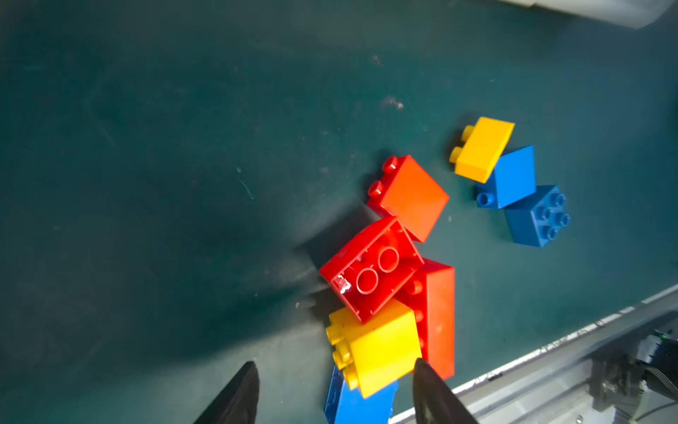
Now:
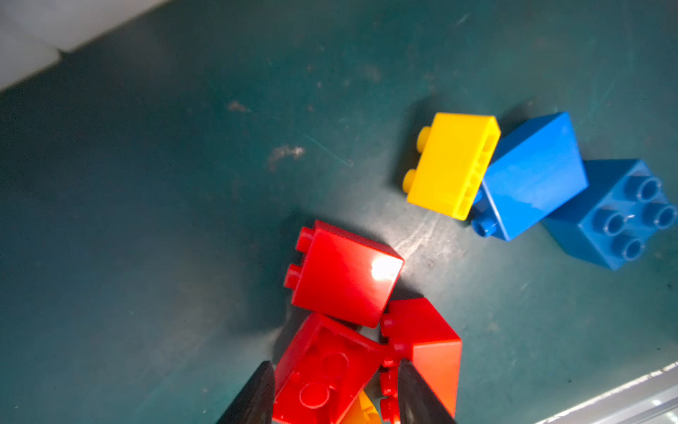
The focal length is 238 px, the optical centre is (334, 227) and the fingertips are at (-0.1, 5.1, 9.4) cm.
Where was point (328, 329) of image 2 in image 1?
[399, 226]
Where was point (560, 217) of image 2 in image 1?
[519, 207]
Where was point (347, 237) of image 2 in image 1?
[423, 171]
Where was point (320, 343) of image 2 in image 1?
[386, 237]
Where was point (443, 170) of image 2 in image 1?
[480, 149]
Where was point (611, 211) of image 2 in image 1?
[545, 207]
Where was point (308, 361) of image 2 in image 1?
[372, 249]
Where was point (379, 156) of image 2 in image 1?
[439, 133]
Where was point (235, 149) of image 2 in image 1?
[365, 83]
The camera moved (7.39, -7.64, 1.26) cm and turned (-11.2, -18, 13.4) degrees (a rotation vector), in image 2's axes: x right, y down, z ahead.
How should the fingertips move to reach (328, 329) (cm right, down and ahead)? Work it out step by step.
Match in image 1: (399, 226)
Lens distortion: small
Corrected for the turn = (399, 226) rotated by (11.2, 18, -13.4) degrees = (485, 147)
Shift in y = 147 − 329 = -182 px
Pixels from centre = 147 − 227 = -80 px
Depth = (focal length × move down − pixels from centre × move ahead) ÷ shift = (238 × (-7.64) − (-80) × 1.26) ÷ (-182) = (-1818.32 − (-100.8)) ÷ (-182) = -1717.52 ÷ (-182) = 9.4 cm
Right of the camera ≈ -0.2 cm
Down from the camera ≈ 3.8 cm
From the fingertips = (right, down, depth) − fingertips = (-0.2, 3.8, 9.4) − (-0.1, 5.1, 9.4) = (-0.1, -1.3, 0.0) cm
If I closed now, would that point be between the fingertips? maybe
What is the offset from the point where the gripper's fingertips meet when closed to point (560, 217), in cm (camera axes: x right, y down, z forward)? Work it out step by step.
Match in image 1: (519, 207)
Lens distortion: small
Corrected for the turn = (519, 207) rotated by (11.2, 18, -13.4) degrees = (684, 63)
Shift in y = 63 − 217 = -154 px
Pixels from centre = 63 − 227 = -164 px
Depth = (focal length × move down − pixels from centre × move ahead) ÷ shift = (238 × (-7.64) − (-164) × 1.26) ÷ (-154) = (-1818.32 − (-206.64)) ÷ (-154) = -1611.68 ÷ (-154) = 10.5 cm
Right of the camera = (x − centre x) × depth ÷ focal length = (560 − 334) × 10.5 ÷ 238 = 10.0 cm
Down from the camera = (y − centre y) × depth ÷ focal length = (217 − 227) × 10.5 ÷ 238 = -0.4 cm
From the fingertips = (right, down, depth) − fingertips = (10.0, -0.4, 10.5) − (-0.1, 5.1, 9.4) = (10.1, -5.5, 1.1) cm
If I closed now, would that point be between the fingertips? no
